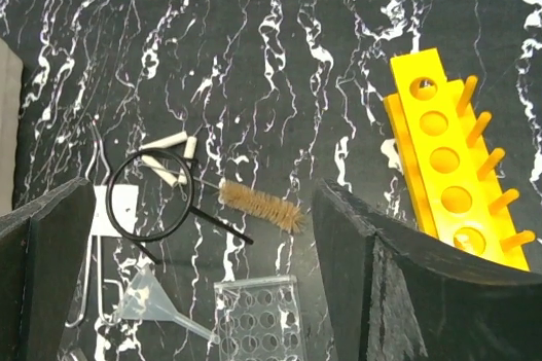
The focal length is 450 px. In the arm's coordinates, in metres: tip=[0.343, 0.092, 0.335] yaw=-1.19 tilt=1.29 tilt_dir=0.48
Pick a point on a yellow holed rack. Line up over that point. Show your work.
Yellow holed rack: at (460, 200)
Going straight down, the gripper lands at: (317, 274)
Error right in the picture ~ 0.123 m
Error up in the picture ~ 0.042 m
Picture right, in the arm's axes = (cos(yaw), sin(yaw)) = (cos(-1.19), sin(-1.19)) = (0.372, -0.928)
Picture up, in the arm's axes = (-sin(yaw), cos(yaw)) = (0.928, 0.372)
Move = error right * picture right + error up * picture up = 0.123 * (0.372, -0.928) + 0.042 * (0.928, 0.372) = (0.085, -0.099) m
Target = tip + move = (0.343, 0.092) + (0.085, -0.099) = (0.428, -0.007) m
Distance to move = sqrt(0.085**2 + (-0.099)**2) = 0.130 m
Lined up already (within 0.02 m)? 0.130 >= 0.02, so no
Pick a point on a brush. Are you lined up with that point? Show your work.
Brush: at (242, 197)
Going straight down, the gripper lands at: (317, 274)
Error right in the picture ~ -0.068 m
Error up in the picture ~ 0.077 m
Picture right, in the arm's axes = (cos(yaw), sin(yaw)) = (cos(-1.19), sin(-1.19)) = (0.372, -0.928)
Picture up, in the arm's axes = (-sin(yaw), cos(yaw)) = (0.928, 0.372)
Move = error right * picture right + error up * picture up = -0.068 * (0.372, -0.928) + 0.077 * (0.928, 0.372) = (0.046, 0.092) m
Target = tip + move = (0.343, 0.092) + (0.046, 0.092) = (0.389, 0.184) m
Distance to move = sqrt(0.046**2 + 0.092**2) = 0.103 m
Lined up (within 0.02 m)? 0.103 >= 0.02, so no
